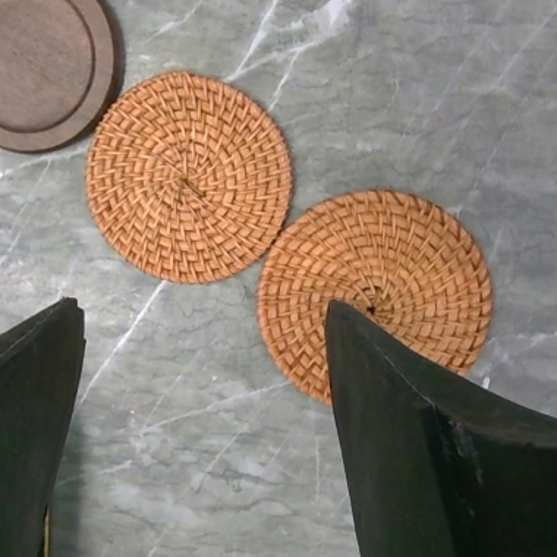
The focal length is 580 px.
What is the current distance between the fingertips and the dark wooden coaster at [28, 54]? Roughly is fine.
approx. 0.18 m
